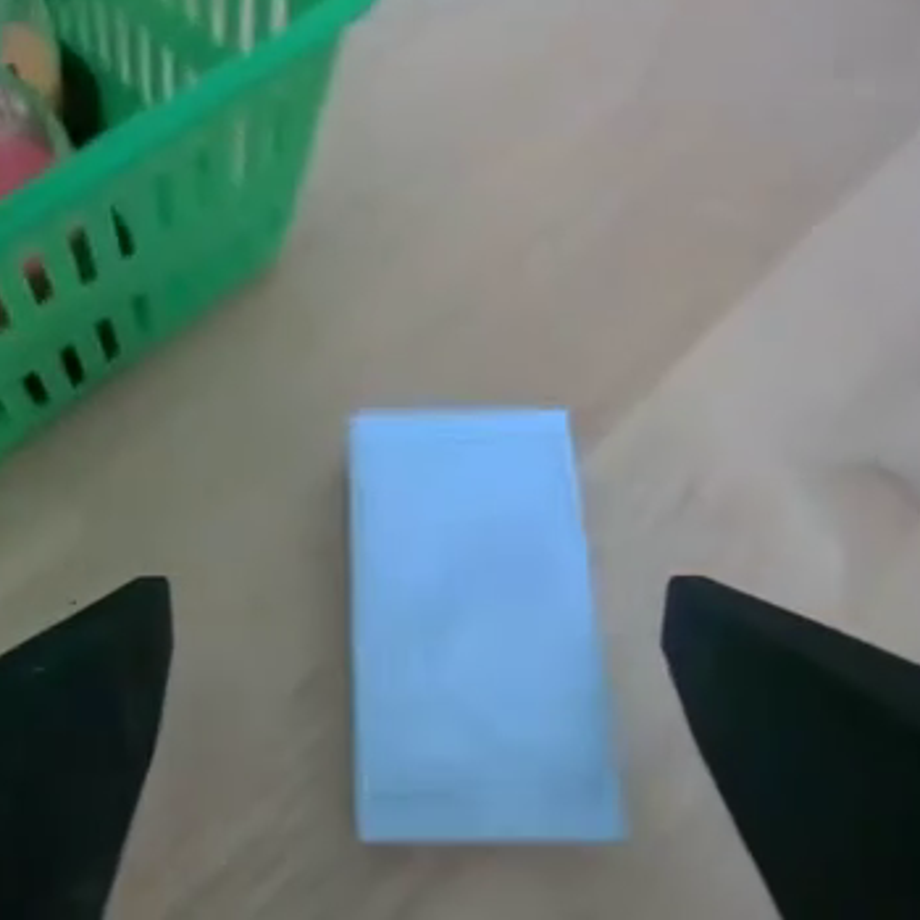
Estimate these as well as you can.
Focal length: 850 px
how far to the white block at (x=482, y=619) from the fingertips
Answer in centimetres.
Something like 1.0 centimetres.

